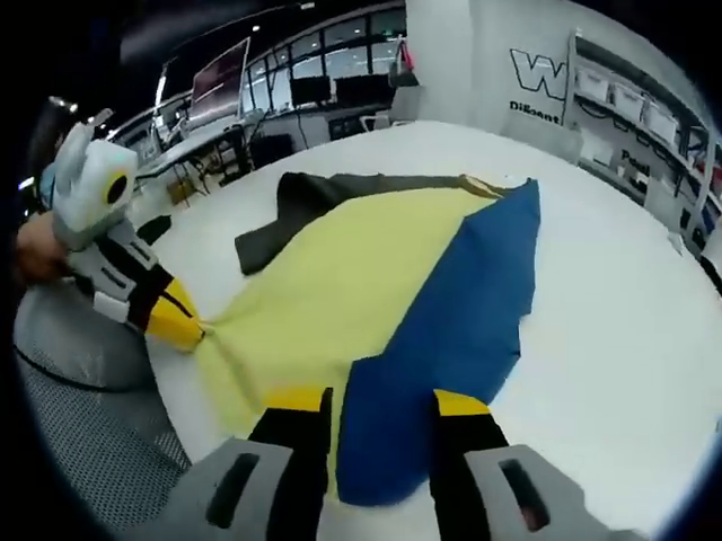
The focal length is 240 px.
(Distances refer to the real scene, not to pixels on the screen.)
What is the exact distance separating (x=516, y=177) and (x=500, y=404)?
43.0cm

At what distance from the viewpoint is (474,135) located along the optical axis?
0.723 metres

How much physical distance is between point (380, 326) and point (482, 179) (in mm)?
360

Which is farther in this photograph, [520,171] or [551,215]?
[520,171]

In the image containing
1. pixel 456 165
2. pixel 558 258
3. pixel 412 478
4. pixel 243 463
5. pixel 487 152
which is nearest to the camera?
pixel 243 463

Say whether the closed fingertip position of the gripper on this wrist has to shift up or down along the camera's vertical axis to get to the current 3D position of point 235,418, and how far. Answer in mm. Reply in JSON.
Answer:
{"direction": "down", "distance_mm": 53}

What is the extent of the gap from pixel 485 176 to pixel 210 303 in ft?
1.659

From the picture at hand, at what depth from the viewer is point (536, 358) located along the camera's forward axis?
0.140m

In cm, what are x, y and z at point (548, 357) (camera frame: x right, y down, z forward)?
(13.1, 5.8, 13.7)

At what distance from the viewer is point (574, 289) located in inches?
6.80

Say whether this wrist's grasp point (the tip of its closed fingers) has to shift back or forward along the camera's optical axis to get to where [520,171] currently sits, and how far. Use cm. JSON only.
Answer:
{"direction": "forward", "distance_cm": 27.2}

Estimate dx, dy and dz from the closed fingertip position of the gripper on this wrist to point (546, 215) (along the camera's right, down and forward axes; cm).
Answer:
(23.7, -15.0, 14.1)

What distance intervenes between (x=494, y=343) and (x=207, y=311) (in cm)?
30.2

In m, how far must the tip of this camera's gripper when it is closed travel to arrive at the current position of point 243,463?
0.096

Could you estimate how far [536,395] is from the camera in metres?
0.121

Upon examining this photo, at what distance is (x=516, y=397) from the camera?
0.125 metres

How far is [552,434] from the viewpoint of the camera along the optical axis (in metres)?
0.096

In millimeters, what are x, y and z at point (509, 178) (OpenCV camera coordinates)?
(263, -200, 378)

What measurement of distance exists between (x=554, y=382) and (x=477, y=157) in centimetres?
54.9

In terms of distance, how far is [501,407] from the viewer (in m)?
0.123

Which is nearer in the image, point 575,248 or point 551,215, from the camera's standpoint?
point 575,248

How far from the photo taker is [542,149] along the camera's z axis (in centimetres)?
57.3

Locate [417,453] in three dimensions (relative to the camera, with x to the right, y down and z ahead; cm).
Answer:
(2.1, 8.1, 8.9)

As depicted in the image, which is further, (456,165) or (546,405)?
(456,165)

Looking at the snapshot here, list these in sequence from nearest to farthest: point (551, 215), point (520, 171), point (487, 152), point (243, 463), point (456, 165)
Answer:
point (243, 463), point (551, 215), point (520, 171), point (456, 165), point (487, 152)

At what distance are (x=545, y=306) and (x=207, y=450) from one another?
313 mm

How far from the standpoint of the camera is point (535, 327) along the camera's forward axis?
159 millimetres
